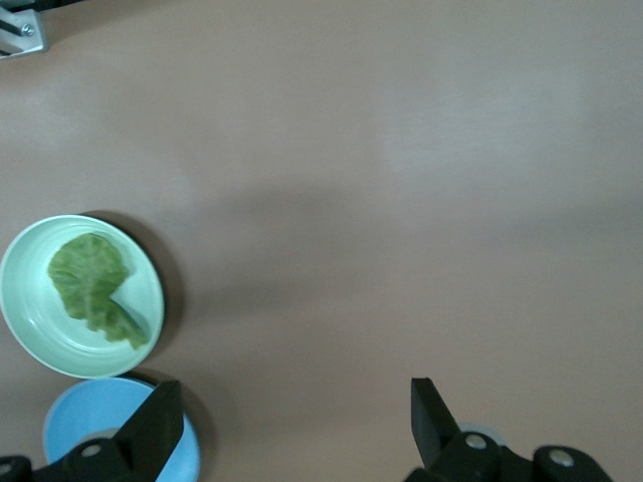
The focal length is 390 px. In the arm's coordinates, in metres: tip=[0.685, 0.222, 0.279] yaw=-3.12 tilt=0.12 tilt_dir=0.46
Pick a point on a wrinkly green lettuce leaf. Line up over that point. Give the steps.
Wrinkly green lettuce leaf: at (85, 270)
Where the gripper would land: (338, 253)
Offset right in the picture ~ -0.292 m
Offset up in the picture ~ -0.017 m
Picture right, in the arm's axes = (cos(yaw), sin(yaw)) = (cos(-3.12), sin(-3.12)) = (-1.000, -0.022)
Picture up, in the arm's axes = (-sin(yaw), cos(yaw)) = (0.022, -1.000)
Move = offset right * picture right + offset up * picture up = -0.292 * (-1.000, -0.022) + (-0.017) * (0.022, -1.000) = (0.292, 0.023) m
Target = tip + move = (0.685, 0.222) + (0.292, 0.023) = (0.977, 0.245) m
Distance to move = sqrt(0.292**2 + 0.023**2) = 0.293 m
Already lined up (within 0.02 m)? 0.293 >= 0.02, so no
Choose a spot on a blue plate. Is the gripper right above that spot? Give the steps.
Blue plate: at (94, 407)
Where the gripper would land: (338, 253)
Offset right in the picture ~ -0.306 m
Offset up in the picture ~ -0.193 m
Picture right, in the arm's axes = (cos(yaw), sin(yaw)) = (cos(-3.12), sin(-3.12)) = (-1.000, -0.022)
Picture up, in the arm's axes = (-sin(yaw), cos(yaw)) = (0.022, -1.000)
Move = offset right * picture right + offset up * picture up = -0.306 * (-1.000, -0.022) + (-0.193) * (0.022, -1.000) = (0.302, 0.200) m
Target = tip + move = (0.685, 0.222) + (0.302, 0.200) = (0.987, 0.422) m
Distance to move = sqrt(0.302**2 + 0.200**2) = 0.362 m
Lined up (within 0.02 m)? 0.362 >= 0.02, so no
